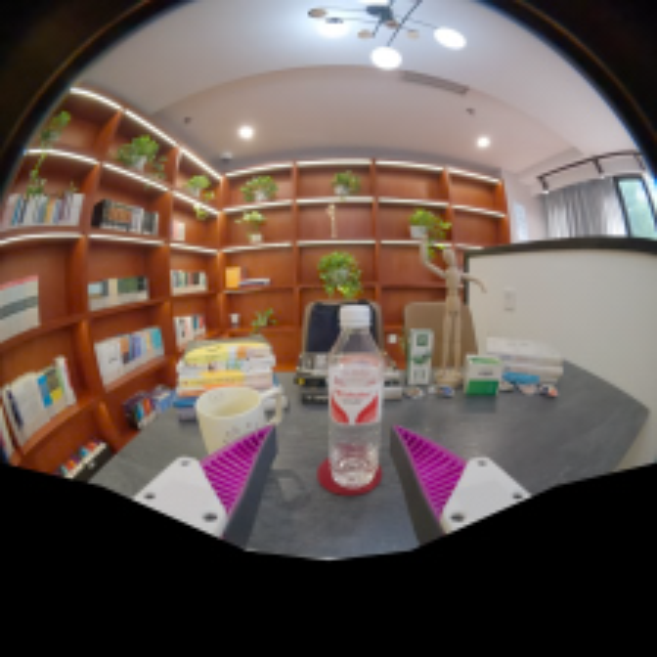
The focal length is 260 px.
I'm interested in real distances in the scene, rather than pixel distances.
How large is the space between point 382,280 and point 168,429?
8.018ft

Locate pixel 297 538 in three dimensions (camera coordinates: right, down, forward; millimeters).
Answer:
(-34, 223, 199)

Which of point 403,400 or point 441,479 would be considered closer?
point 441,479

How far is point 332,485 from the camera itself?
284 millimetres

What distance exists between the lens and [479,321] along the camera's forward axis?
1285mm

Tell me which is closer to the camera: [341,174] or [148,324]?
[148,324]

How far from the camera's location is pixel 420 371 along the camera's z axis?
0.580 meters

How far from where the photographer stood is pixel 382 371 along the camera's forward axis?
25.9cm

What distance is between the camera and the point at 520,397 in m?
0.447

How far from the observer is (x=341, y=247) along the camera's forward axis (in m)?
2.523

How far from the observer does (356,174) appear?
7.699 ft

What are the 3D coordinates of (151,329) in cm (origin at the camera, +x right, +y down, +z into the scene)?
(-128.2, 1.7, 151.6)

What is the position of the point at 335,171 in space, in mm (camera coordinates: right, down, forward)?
(67, -1645, 2349)

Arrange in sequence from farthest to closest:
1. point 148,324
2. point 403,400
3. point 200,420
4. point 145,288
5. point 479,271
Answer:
point 148,324
point 145,288
point 479,271
point 403,400
point 200,420

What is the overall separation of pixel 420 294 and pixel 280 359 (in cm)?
166.5

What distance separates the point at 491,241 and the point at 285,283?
2.409 metres

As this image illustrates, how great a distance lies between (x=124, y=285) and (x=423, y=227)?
2570mm

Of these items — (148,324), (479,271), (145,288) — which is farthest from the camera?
(148,324)

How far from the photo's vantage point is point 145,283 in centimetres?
147.9

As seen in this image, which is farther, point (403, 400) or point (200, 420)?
point (403, 400)

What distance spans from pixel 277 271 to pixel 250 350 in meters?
2.170

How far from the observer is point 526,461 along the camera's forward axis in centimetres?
25.2

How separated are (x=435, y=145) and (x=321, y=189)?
131.7 centimetres
